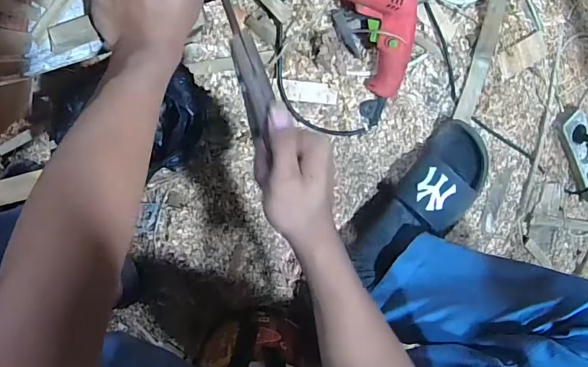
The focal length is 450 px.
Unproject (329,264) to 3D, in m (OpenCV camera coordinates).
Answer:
(0.032, 0.069, 0.378)

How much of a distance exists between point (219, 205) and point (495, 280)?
39.4 centimetres

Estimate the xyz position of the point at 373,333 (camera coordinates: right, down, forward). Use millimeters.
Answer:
(77, 134, 382)

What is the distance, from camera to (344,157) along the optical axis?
660mm

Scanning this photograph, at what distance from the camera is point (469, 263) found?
1.847ft

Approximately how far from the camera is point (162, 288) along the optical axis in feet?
2.116

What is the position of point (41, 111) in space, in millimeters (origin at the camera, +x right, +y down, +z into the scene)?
(-349, -95, 542)

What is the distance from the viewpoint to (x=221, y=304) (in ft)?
2.142

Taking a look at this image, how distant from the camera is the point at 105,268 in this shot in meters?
0.225

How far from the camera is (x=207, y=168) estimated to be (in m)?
0.604

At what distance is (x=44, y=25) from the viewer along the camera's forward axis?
1.129 ft

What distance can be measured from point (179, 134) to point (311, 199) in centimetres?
20.9

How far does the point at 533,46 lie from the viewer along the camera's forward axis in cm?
63.6

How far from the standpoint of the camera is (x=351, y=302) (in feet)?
1.255
